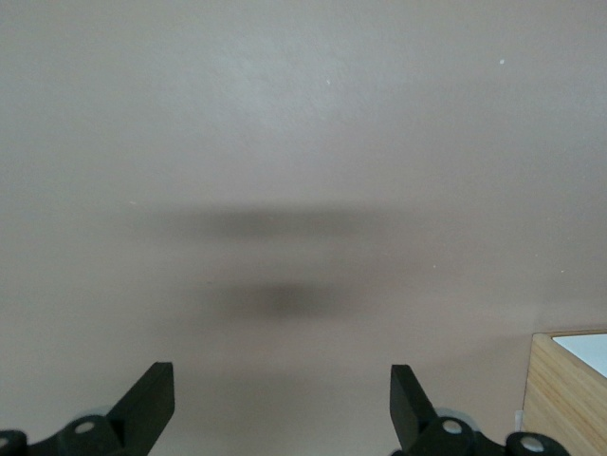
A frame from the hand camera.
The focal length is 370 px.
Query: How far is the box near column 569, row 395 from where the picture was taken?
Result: I'd estimate 373 millimetres.
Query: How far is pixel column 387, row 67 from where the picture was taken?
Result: I'd estimate 344 millimetres.
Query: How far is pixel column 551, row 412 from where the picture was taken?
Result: I'd estimate 397 millimetres.
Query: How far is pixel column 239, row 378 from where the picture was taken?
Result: I'd estimate 408 millimetres.
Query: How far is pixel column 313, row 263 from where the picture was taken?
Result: I'd estimate 383 millimetres.
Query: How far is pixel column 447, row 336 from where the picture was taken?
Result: I'd estimate 413 millimetres.
